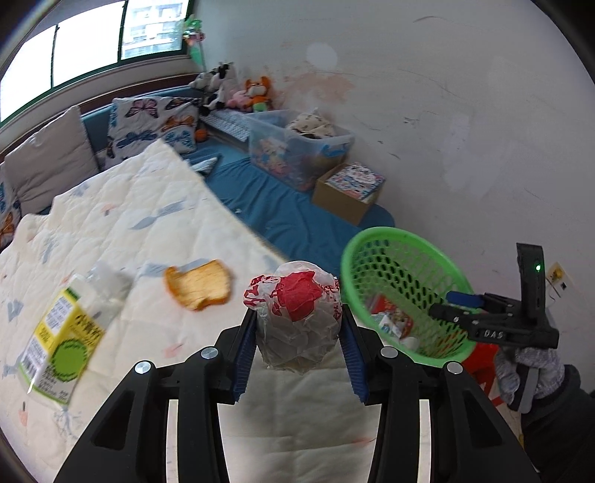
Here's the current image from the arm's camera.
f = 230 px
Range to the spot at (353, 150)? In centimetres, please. approximately 96.7 centimetres
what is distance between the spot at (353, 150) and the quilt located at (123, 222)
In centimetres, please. approximately 97.4 centimetres
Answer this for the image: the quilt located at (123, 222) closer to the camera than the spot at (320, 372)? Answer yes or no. no
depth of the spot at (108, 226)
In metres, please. approximately 0.251 metres
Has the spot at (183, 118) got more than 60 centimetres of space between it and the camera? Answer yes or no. yes
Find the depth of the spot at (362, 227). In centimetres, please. approximately 85.1 centimetres
